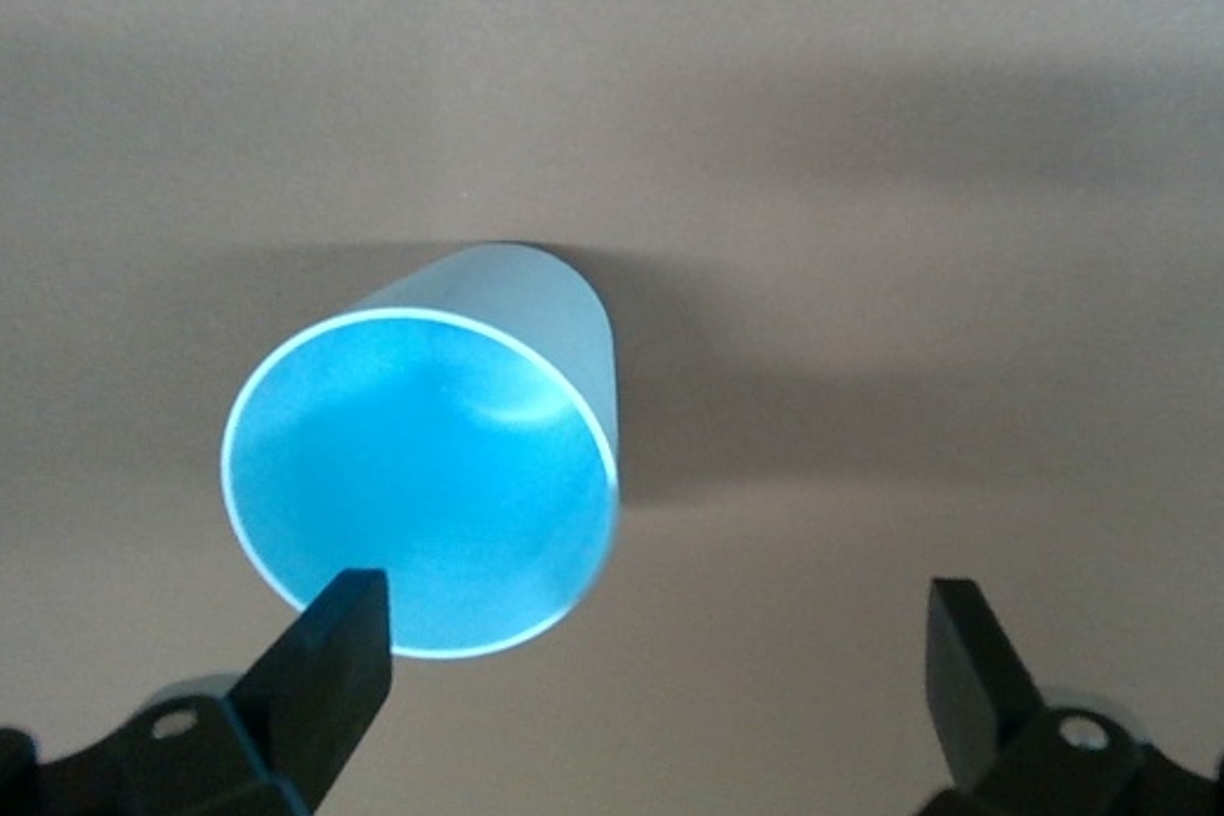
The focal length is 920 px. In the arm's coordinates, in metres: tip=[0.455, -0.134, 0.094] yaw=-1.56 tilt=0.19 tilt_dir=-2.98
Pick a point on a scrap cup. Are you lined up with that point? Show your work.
Scrap cup: at (423, 437)
Spot straight below the gripper: (669, 399)
Error right in the picture ≈ -0.064 m
Error up in the picture ≈ 0.001 m
Picture right, in the arm's axes = (cos(yaw), sin(yaw)) = (cos(-1.56), sin(-1.56)) = (0.011, -1.000)
Picture up, in the arm's axes = (-sin(yaw), cos(yaw)) = (1.000, 0.011)
Move = error right · picture right + error up · picture up = -0.064 · (0.011, -1.000) + 0.001 · (1.000, 0.011) = (0.000, 0.064) m
Target = tip + move = (0.455, -0.134) + (0.000, 0.064) = (0.455, -0.070) m
Distance to move = √(0.000² + 0.064²) = 0.064 m
Lined up (within 0.02 m)? 0.064 ≥ 0.02, so no
